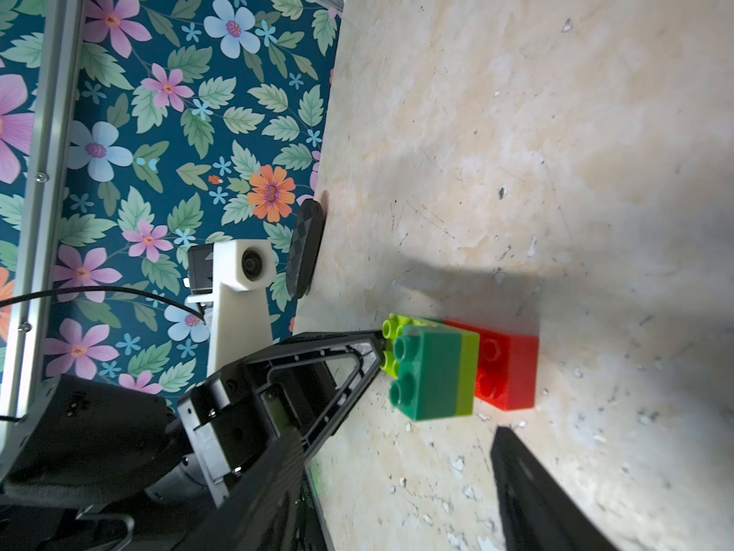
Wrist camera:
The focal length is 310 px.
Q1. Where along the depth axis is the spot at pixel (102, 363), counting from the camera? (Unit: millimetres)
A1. 587

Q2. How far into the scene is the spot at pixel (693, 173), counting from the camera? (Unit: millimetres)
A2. 96

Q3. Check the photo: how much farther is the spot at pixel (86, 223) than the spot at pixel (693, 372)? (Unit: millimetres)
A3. 450

